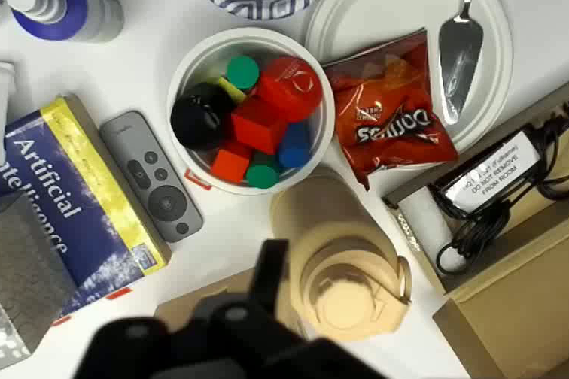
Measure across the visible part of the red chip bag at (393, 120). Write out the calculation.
True size ≈ 12.0 cm
Edge pixels: (370, 49), (408, 165)
Size in the image = sqrt((408 - 370)^2 + (165 - 49)^2) = 122 px
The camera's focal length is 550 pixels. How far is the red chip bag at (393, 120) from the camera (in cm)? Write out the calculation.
Depth = focal length * true size / size in the image = 550 * 12.0 / 122 = 54.1 cm
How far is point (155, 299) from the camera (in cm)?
60.2
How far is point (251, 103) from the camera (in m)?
0.497
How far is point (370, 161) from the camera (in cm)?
54.9
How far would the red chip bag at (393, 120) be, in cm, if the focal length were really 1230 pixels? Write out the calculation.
Depth = focal length * true size / size in the image = 1230 * 12.0 / 122 = 121.0 cm
